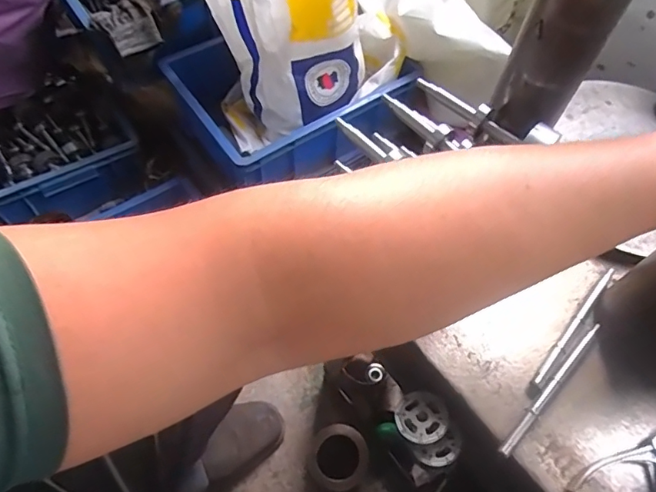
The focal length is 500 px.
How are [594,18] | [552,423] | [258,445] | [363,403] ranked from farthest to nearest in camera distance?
[363,403] > [258,445] > [552,423] > [594,18]

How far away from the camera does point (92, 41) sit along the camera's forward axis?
2.961 feet

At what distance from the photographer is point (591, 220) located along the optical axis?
24.2cm

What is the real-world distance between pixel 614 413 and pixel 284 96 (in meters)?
0.684

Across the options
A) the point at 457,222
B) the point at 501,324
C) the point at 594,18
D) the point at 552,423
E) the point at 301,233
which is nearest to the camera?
the point at 301,233

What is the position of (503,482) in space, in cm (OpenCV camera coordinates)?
(27.4, 36.9, 76.7)

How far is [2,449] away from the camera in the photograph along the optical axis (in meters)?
0.178

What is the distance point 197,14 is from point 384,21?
32.7 cm

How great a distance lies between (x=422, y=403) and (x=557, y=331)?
0.498 ft

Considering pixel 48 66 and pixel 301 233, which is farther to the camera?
pixel 48 66

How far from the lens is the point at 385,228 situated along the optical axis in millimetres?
206

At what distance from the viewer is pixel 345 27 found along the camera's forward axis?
78.6cm

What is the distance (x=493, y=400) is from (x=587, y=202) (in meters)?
0.277

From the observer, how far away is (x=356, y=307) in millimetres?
218

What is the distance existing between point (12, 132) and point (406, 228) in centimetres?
110.5

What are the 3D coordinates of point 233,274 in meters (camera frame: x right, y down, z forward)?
(-0.037, 0.011, 0.198)

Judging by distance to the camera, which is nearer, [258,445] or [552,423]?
[552,423]

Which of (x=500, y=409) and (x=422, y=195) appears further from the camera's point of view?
(x=500, y=409)

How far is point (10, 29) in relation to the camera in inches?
31.28

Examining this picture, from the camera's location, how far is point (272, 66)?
82.4cm

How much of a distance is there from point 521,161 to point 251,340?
0.510 ft

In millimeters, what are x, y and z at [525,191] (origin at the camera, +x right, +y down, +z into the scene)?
(94, -26, 232)

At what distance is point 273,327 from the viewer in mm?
215
